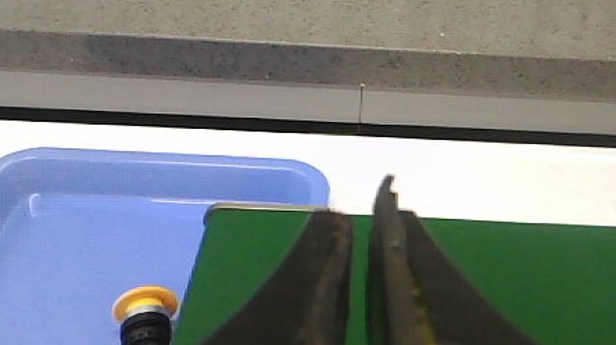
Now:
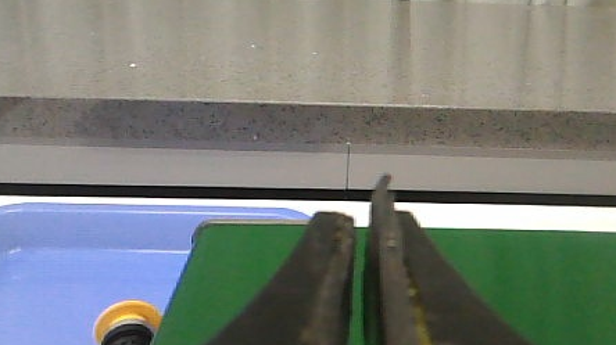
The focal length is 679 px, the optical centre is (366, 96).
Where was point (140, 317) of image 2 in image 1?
[158, 303]
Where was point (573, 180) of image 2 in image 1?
[591, 124]
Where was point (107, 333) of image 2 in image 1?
[125, 319]
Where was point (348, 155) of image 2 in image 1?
[362, 95]
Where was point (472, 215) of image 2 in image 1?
[484, 159]
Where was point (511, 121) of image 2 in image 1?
[532, 68]
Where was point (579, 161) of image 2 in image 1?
[599, 107]
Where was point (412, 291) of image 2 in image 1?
on the gripper
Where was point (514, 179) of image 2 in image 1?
[530, 121]
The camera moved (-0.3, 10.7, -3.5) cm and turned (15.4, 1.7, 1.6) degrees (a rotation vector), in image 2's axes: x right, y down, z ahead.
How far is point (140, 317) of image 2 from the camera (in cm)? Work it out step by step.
Match in image 1: (158, 303)
Lens distortion: small
With the camera's turn undone = (158, 303) rotated by (-15.4, -1.7, -1.6) degrees = (115, 537)
Parallax in y = 537 - 317 = 220 px
Pixels from centre = 537 - 96 = 441 px
Depth = (focal length × move down - pixels from centre × move ahead) / parallax = (679 × 10.7 - 441 × (-3.5)) / 220 = (7265.3 - (-1543.5)) / 220 = 8808.8 / 220 = 40.0 cm
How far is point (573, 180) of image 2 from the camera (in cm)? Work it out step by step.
Match in image 1: (591, 124)
Lens distortion: small
With the camera's turn undone = (591, 124) rotated by (-15.4, -1.7, -1.6) degrees = (582, 306)
Parallax in y = 306 - 180 = 126 px
Pixels from centre = 306 - 96 = 210 px
Depth = (focal length × move down - pixels from centre × move ahead) / parallax = (679 × 10.7 - 210 × (-3.5)) / 126 = (7265.3 - (-735)) / 126 = 8000.3 / 126 = 63.5 cm
